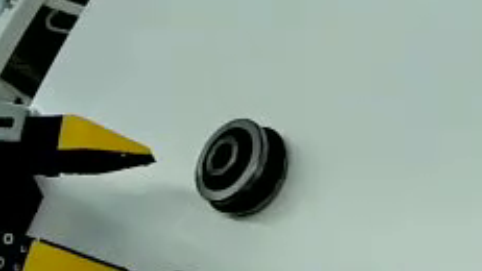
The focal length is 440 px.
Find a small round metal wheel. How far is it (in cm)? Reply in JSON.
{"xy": [245, 161], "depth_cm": 18.7}
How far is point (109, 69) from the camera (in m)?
0.417
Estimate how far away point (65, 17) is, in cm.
199.3
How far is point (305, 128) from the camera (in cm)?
20.2
